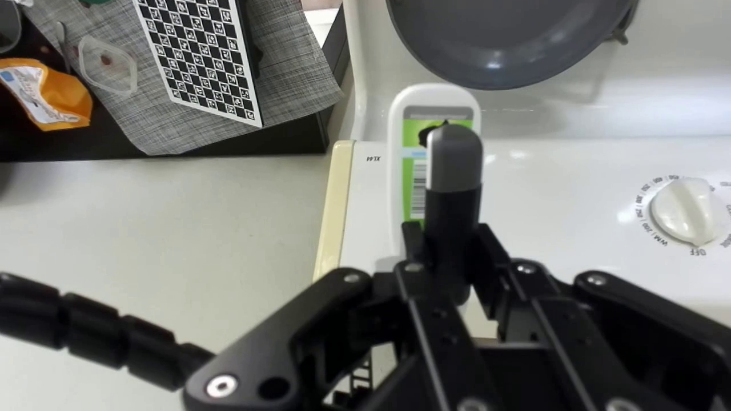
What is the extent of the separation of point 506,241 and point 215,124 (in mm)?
620

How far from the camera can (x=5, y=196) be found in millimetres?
844

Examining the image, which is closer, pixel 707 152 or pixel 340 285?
pixel 340 285

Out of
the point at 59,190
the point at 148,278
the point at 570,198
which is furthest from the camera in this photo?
the point at 59,190

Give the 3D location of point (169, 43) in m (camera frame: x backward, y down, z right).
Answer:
(-0.641, -0.251, -0.304)

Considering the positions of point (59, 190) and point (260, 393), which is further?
point (59, 190)

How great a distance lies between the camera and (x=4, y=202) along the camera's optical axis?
32.82 inches

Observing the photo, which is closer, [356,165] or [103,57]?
[356,165]

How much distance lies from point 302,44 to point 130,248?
441mm

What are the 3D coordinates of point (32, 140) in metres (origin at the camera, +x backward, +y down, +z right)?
(-0.869, -0.138, -0.696)

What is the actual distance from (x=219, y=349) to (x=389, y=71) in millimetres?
419

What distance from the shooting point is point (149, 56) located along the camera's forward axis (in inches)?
27.64

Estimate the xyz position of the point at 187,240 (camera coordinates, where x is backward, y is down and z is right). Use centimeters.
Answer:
(-69.8, 5.6, -30.1)

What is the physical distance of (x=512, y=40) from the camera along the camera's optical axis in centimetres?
41.1

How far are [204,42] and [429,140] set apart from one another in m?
0.584

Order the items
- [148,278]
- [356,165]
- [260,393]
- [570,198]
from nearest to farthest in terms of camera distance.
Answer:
[260,393], [570,198], [356,165], [148,278]

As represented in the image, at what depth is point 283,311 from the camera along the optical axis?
10.4 cm

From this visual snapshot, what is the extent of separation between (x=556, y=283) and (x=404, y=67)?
40.5cm

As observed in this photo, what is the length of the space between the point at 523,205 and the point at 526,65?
14.3 cm

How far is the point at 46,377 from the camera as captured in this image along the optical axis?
0.583 m

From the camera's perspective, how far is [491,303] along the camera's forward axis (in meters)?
0.141

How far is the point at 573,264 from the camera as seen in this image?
1.065 ft

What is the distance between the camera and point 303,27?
0.636m
